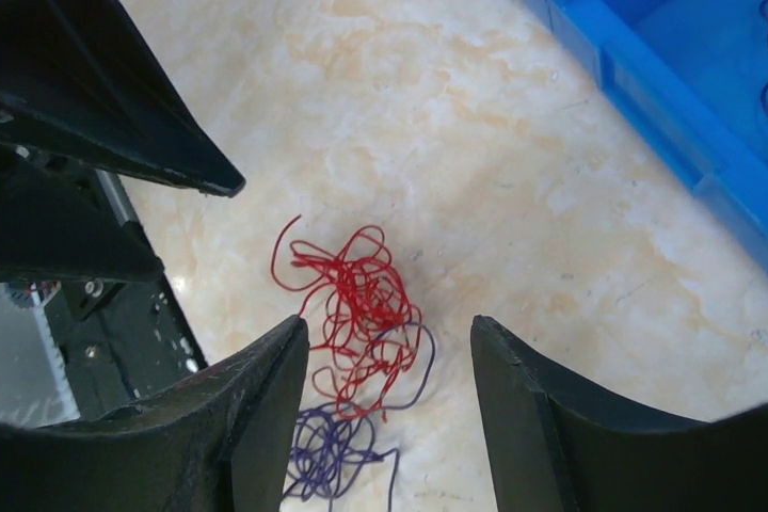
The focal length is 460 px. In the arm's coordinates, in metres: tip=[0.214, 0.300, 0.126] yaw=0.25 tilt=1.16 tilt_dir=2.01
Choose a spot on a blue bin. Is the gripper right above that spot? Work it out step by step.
Blue bin: at (684, 106)
Where the gripper would land: (474, 346)
Error right in the image ≈ 0.102 m
Error up in the image ≈ 0.088 m
Image right, in the arm's axes = (cos(yaw), sin(yaw)) = (cos(0.25), sin(0.25)) = (0.969, 0.247)
Image up, in the arm's axes = (-sin(yaw), cos(yaw)) = (-0.247, 0.969)
Move = error right × image right + error up × image up = 0.102 × (0.969, 0.247) + 0.088 × (-0.247, 0.969) = (0.077, 0.110) m
Target = tip + move = (0.214, 0.300) + (0.077, 0.110) = (0.291, 0.410) m
Distance to move = √(0.077² + 0.110²) = 0.134 m
Lined up (within 0.02 m)? 0.134 ≥ 0.02, so no
